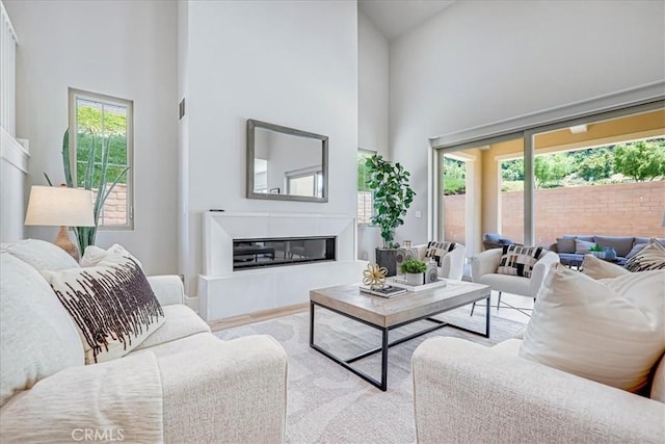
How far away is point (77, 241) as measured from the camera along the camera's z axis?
3057 millimetres

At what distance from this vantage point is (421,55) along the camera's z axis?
5.28 metres

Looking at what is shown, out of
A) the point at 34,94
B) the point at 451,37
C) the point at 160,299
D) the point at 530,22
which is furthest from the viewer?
the point at 451,37

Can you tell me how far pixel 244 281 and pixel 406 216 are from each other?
129 inches

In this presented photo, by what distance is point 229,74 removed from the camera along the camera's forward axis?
3.51m

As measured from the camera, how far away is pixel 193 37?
10.7 ft

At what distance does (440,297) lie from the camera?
2.20 metres

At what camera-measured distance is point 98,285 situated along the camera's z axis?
122 centimetres

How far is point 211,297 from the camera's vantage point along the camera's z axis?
3.14 metres

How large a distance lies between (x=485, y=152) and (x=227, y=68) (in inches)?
148

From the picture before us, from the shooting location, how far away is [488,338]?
2564 mm

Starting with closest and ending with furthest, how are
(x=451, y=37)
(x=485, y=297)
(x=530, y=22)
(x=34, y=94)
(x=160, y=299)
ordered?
1. (x=160, y=299)
2. (x=485, y=297)
3. (x=34, y=94)
4. (x=530, y=22)
5. (x=451, y=37)

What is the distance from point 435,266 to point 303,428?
1.70 metres

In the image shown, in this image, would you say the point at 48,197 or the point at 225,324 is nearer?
the point at 48,197

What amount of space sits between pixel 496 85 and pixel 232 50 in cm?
347

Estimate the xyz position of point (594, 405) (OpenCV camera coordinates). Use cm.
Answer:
(61, 42, 72)

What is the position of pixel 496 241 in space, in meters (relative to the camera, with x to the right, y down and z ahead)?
(2.36, 0.28, 4.47)

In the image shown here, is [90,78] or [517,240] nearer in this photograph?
[90,78]

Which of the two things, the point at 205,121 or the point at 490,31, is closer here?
the point at 205,121

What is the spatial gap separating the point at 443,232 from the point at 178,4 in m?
4.88

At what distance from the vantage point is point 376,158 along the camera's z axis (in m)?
5.02

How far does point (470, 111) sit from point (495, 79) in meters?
0.50

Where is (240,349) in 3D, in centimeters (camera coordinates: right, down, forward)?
(-29, 40, 98)
